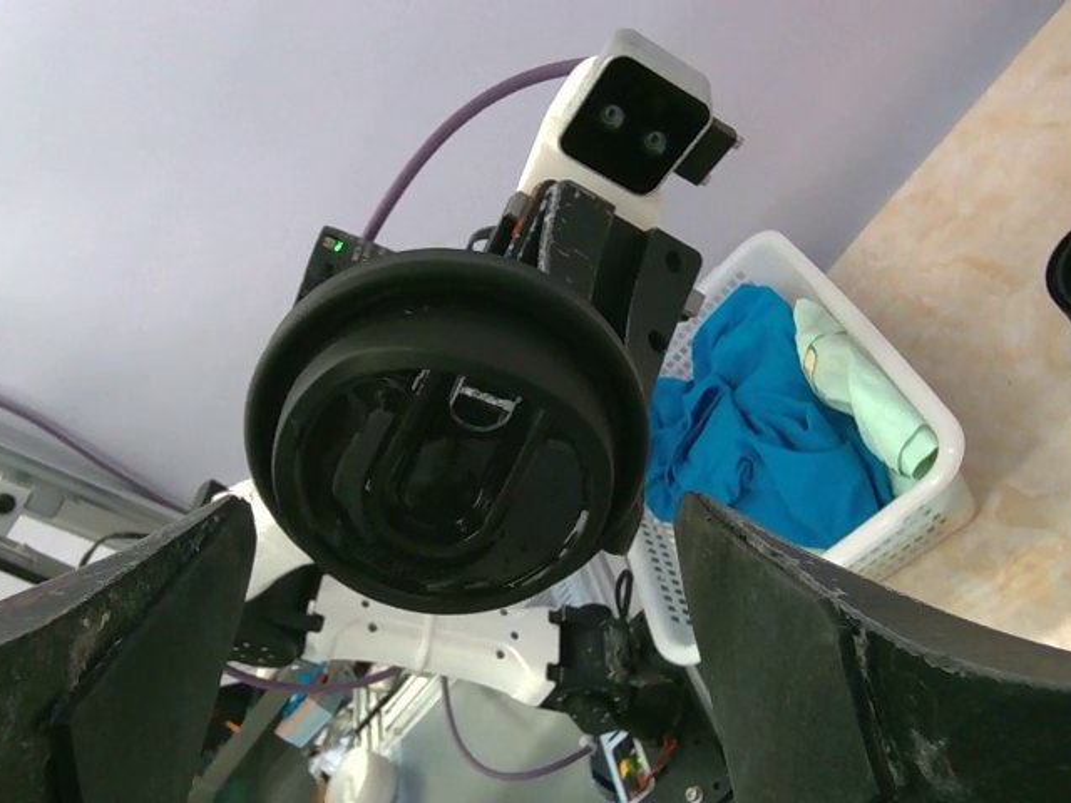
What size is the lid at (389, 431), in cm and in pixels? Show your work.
Actual size ≈ 8.0 cm
Edge pixels: (245, 431), (646, 431)
Apparent size = 646 - 245 = 401 px
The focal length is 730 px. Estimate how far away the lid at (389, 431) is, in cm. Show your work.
Distance from the camera = focal length · actual size / apparent size = 730 · 8.0 / 401 = 14.6 cm
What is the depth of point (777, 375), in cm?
61.4
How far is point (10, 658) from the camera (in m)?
0.07
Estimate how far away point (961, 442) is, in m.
0.43
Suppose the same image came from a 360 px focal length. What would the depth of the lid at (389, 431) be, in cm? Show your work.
Distance from the camera = focal length · actual size / apparent size = 360 · 8.0 / 401 = 7.2 cm
